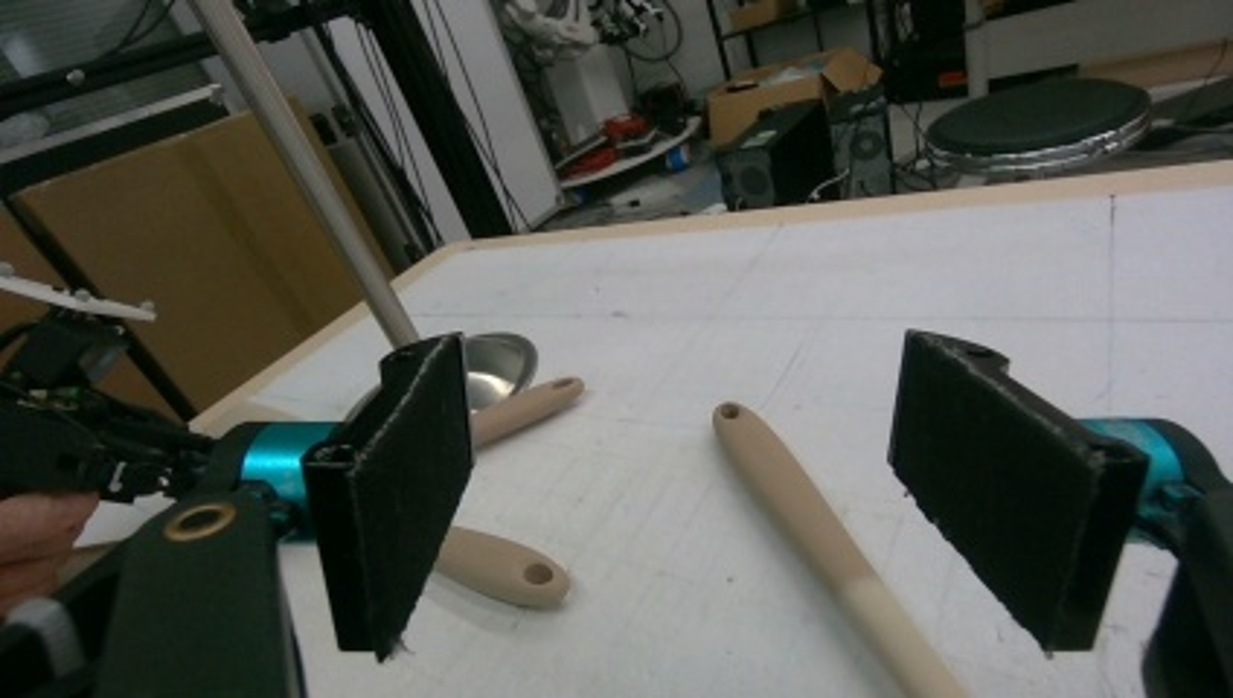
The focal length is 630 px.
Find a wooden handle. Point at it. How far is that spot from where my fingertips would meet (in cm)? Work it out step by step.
Where the fingertips would meet: pixel (666, 384), depth ≈ 11.2 cm
Wooden handle: pixel (772, 472), depth ≈ 24.5 cm
Ahead = object depth − fingertip depth = 24.5 − 11.2 = 13.3 cm
Right of the fingertips ≈ 5.1 cm
Down from the fingertips ≈ 4.2 cm
Distance = √(ahead² + right² + down²) = √(13.3² + 5.1² + 4.2²) = 14.9 cm
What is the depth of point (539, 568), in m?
0.25
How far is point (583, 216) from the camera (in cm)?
299.5
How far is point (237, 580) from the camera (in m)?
0.05
